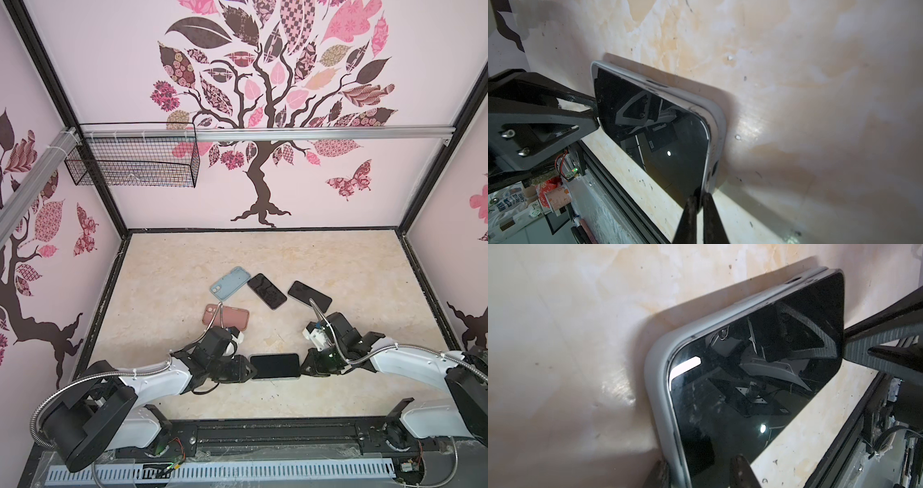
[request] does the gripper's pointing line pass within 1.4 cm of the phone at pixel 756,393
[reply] no
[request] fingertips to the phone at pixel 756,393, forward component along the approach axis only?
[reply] around 2.5 cm
